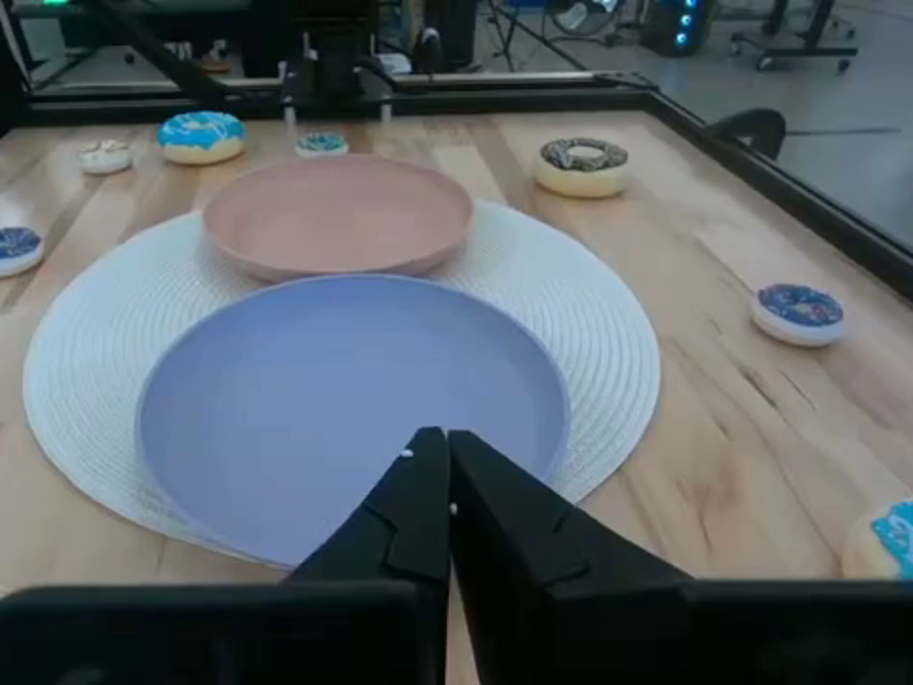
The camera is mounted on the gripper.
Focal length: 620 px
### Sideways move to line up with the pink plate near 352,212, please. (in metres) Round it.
Left 0.04 meters

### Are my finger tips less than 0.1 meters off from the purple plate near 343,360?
No

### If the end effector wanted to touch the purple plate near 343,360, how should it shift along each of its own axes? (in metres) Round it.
Left 0.03 meters / down 0.07 meters / forward 0.21 meters

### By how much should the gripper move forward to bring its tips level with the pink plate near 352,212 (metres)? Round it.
~0.39 meters

